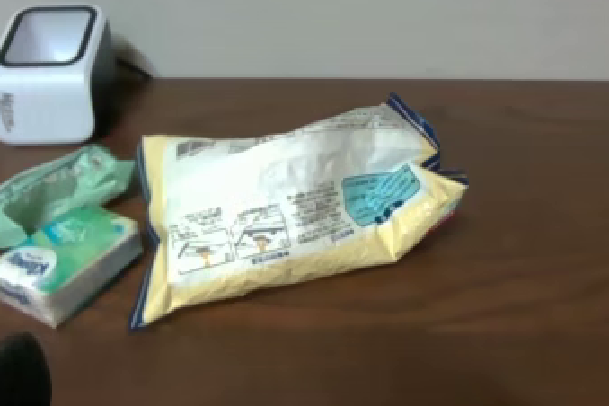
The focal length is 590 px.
If a crop mistakenly cut the light green wrapper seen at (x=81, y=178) out of the photo, which half was kept, left or right? right
If the image centre were the origin and the x-axis pointed left, would the light green wrapper's x value be negative or positive? positive
